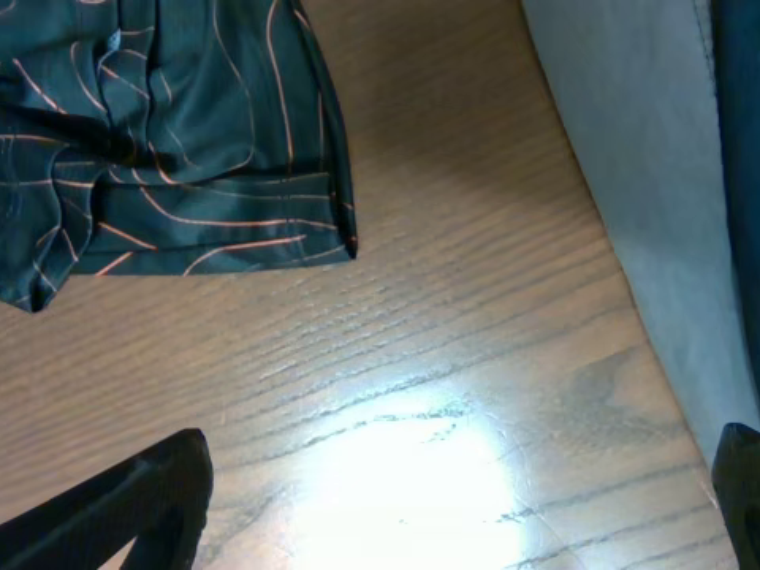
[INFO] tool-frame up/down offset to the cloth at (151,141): up: 0.038 metres
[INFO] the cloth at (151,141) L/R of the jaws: left
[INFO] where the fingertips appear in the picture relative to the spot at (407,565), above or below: above
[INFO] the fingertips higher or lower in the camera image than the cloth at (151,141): lower
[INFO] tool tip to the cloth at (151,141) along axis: 0.134 metres
